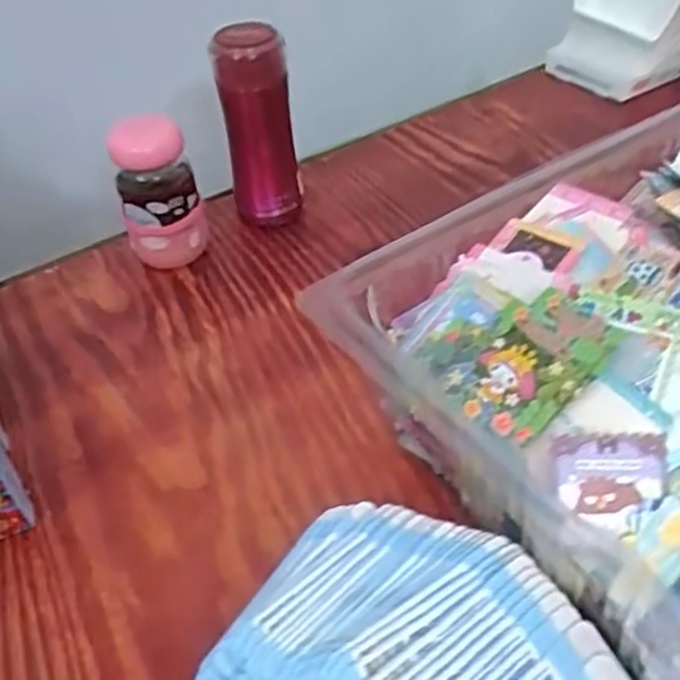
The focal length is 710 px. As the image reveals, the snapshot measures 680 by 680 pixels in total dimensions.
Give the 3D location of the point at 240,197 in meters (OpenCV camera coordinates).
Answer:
(-0.106, -0.151, 0.754)

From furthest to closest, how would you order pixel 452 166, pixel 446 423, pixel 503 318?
1. pixel 452 166
2. pixel 503 318
3. pixel 446 423

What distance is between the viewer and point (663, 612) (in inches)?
13.94

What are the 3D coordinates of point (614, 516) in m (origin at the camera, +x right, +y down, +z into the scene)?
(0.145, 0.093, 0.376)

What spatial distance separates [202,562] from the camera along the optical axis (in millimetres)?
463

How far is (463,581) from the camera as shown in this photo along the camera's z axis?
392 millimetres

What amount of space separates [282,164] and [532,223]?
27.6 cm

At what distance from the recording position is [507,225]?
0.50 metres

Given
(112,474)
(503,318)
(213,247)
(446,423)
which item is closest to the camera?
(446,423)

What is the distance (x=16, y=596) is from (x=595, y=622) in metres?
0.35

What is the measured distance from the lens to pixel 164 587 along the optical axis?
45.2 cm

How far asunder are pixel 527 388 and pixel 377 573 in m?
0.14

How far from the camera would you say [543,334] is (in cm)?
42.4

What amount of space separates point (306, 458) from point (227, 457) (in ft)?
0.19

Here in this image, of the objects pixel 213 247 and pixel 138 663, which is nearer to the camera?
pixel 138 663

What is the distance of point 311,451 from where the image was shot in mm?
527

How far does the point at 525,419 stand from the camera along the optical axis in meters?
0.41

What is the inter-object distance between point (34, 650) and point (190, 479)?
14.2cm

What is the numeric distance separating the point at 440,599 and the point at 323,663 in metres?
0.07

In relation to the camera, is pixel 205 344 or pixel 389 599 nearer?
pixel 389 599

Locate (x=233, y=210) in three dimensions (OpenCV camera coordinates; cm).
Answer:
(-11.5, -14.0, 76.7)

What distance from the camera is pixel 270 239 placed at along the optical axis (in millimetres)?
714
